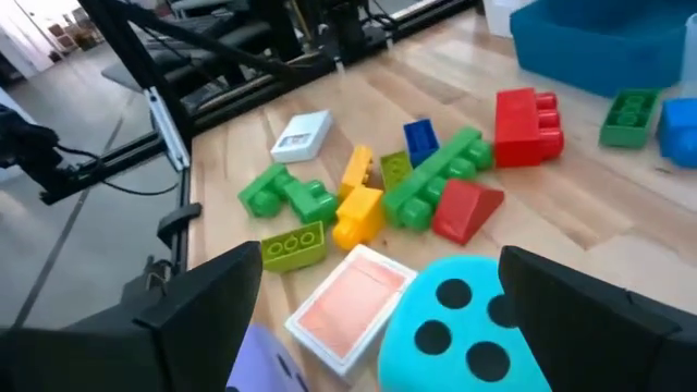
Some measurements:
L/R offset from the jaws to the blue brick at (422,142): 2.6 inches right
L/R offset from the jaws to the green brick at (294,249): 2.4 inches left
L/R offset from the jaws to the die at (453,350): 1.4 inches right
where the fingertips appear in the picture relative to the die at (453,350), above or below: above
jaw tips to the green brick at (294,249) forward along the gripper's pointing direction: 7.5 inches
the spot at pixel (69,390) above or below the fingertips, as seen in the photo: below
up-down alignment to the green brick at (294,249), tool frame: 4.1 inches down
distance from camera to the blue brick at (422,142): 15.1 inches
